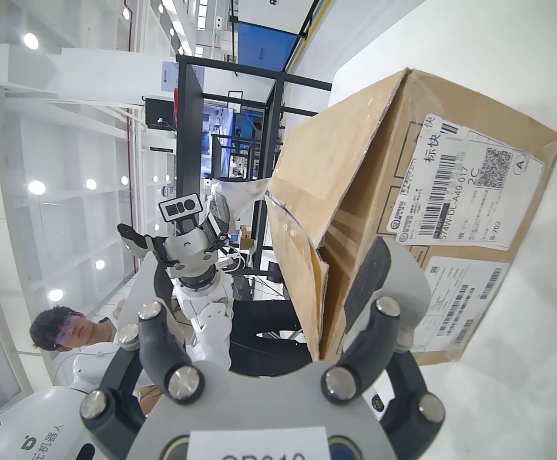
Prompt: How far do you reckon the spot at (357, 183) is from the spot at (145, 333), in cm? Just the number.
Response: 14

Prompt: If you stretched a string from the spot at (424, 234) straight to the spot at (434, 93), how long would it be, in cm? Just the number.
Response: 9

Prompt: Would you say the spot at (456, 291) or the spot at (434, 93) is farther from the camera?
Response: spot at (456, 291)

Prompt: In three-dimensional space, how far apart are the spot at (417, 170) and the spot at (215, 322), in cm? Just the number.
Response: 42

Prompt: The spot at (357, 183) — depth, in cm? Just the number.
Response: 15

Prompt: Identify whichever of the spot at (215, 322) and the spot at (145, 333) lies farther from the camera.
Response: spot at (215, 322)

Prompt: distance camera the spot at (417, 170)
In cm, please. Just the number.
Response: 13

